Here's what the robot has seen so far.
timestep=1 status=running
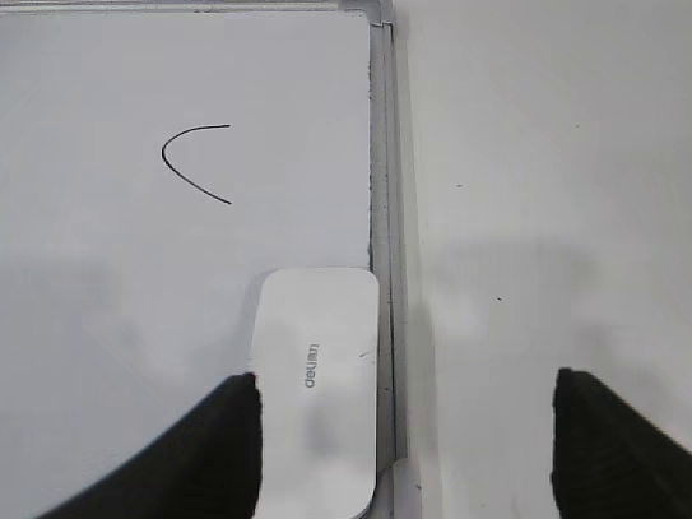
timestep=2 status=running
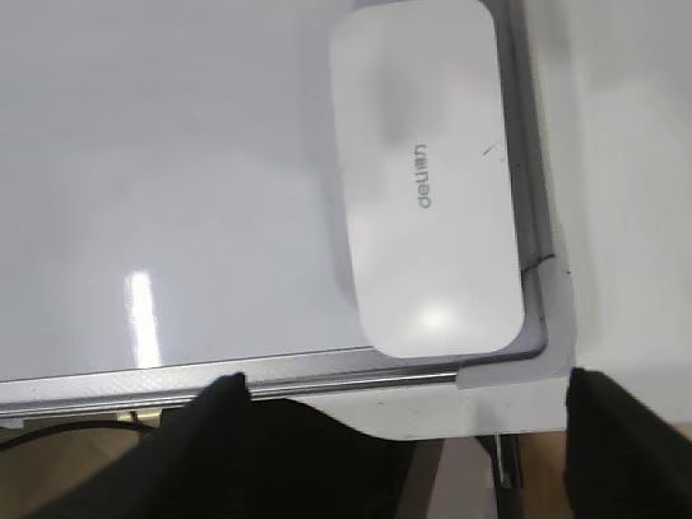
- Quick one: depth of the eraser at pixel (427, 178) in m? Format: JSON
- {"result_m": 0.226}
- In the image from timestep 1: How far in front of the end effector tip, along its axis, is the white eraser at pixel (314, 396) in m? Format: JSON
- {"result_m": 0.143}
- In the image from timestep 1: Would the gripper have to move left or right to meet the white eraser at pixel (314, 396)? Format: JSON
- {"result": "left"}
